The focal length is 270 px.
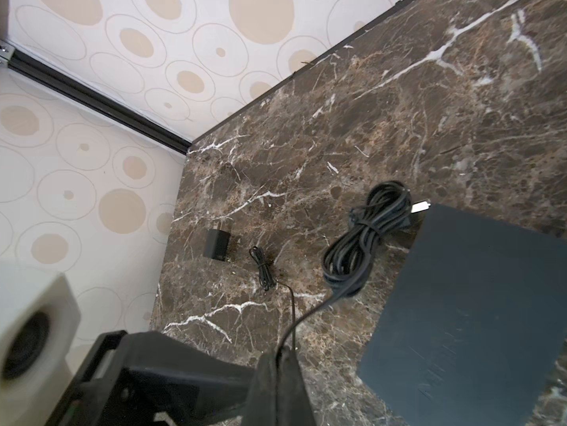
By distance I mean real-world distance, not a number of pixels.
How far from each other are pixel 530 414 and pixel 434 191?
0.165m

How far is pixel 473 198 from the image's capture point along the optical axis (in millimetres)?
236

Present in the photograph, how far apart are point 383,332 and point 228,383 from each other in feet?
0.508

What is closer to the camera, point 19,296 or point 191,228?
point 19,296

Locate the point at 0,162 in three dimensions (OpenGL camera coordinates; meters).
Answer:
(-0.550, 0.091, -0.503)

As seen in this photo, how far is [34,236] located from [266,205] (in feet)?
1.596

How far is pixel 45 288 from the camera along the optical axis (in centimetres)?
8.1

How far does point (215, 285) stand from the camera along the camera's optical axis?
0.463 metres

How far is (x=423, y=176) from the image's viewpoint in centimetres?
27.2

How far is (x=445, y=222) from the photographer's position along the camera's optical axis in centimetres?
22.2

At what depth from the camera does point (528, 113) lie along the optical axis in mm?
227

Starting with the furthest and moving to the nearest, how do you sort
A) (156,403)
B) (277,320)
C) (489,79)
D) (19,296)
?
(277,320) > (489,79) > (156,403) > (19,296)

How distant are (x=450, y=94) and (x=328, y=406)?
32.3 cm

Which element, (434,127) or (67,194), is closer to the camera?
(434,127)

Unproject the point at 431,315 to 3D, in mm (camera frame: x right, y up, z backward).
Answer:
(116, -75, -211)

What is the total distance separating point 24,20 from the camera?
0.469 meters

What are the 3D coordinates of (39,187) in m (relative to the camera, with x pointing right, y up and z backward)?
(-0.507, 0.050, -0.540)

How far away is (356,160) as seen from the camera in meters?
0.332

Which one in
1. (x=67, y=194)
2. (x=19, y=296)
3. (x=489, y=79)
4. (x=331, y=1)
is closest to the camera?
(x=19, y=296)

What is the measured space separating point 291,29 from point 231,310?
43.8cm

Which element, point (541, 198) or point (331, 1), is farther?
point (331, 1)

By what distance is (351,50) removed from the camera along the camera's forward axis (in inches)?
15.47

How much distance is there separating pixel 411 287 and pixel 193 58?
52.8 centimetres
